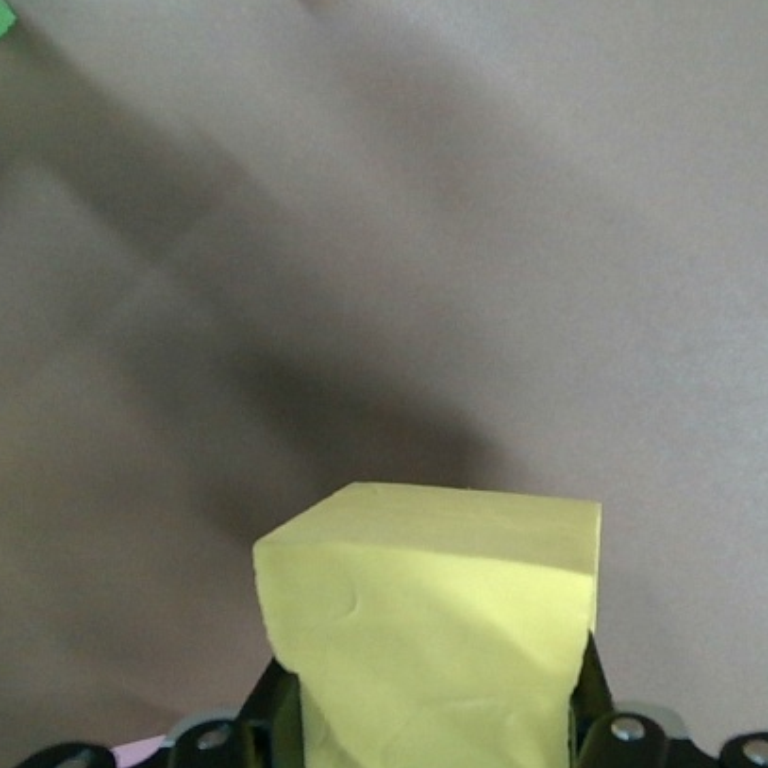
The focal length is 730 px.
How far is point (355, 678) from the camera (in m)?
0.134
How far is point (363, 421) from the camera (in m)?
0.259
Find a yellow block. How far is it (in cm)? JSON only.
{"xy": [431, 614], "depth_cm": 13.2}
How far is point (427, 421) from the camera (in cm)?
25.7
